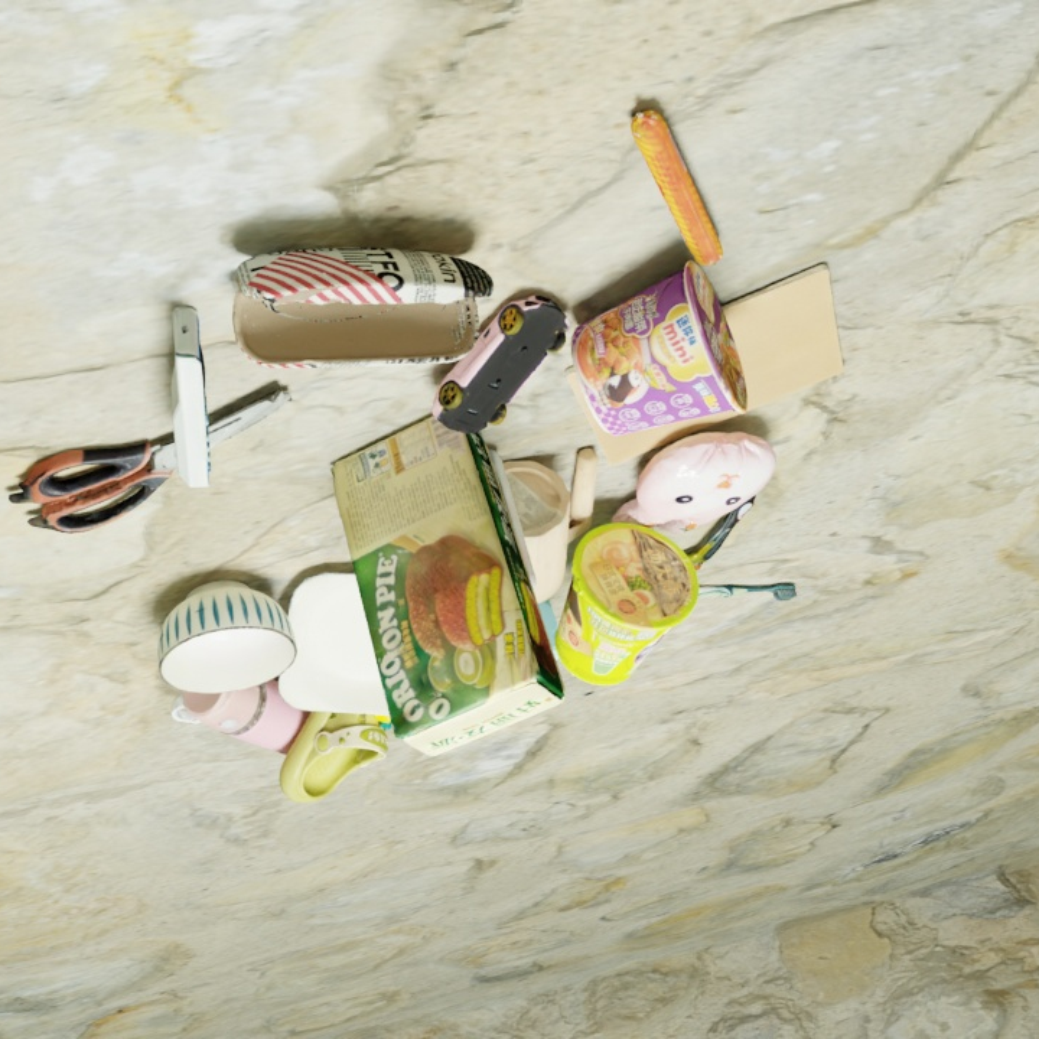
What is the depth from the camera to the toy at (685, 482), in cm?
115.3
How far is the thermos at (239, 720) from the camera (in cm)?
130.2
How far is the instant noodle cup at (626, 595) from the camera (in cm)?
116.8
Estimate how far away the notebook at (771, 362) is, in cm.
104.5
